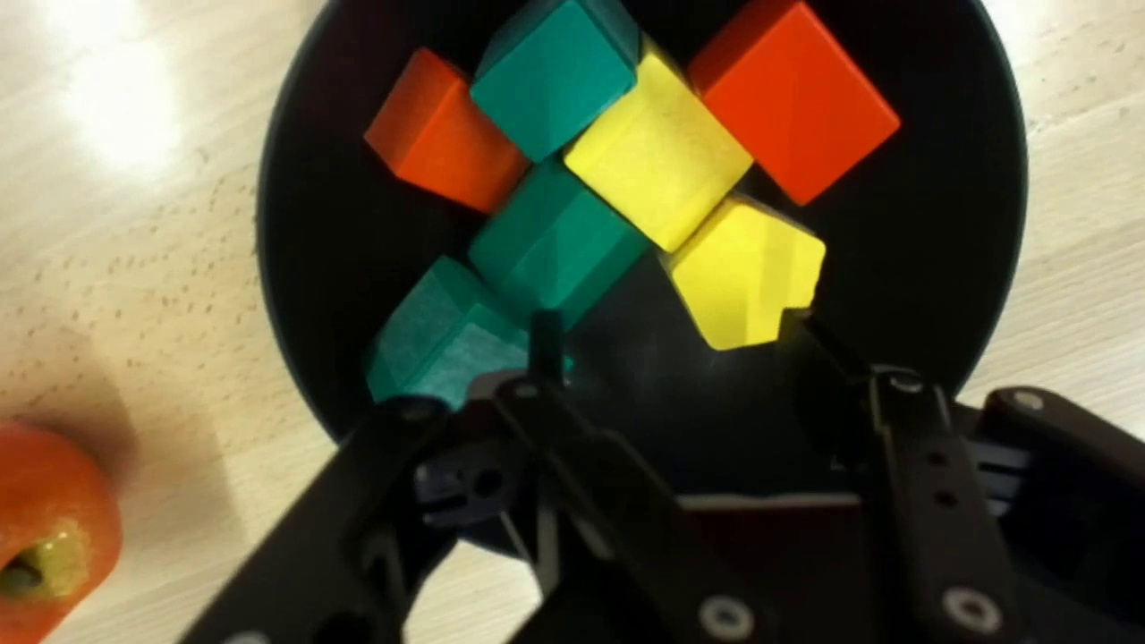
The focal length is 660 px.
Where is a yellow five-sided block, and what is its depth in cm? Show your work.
Pixel: (752, 269)
Edges: (695, 325), (796, 224)
Apparent span = √((796 − 695)² + (325 − 224)²) = 143 px
Actual span ≈ 3.8 cm
Distance from the camera = focal length × actual span / apparent span = 660 × 3.8 / 143 = 17.5 cm
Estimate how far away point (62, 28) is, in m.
0.185
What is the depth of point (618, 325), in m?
0.220
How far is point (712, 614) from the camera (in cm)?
6.7
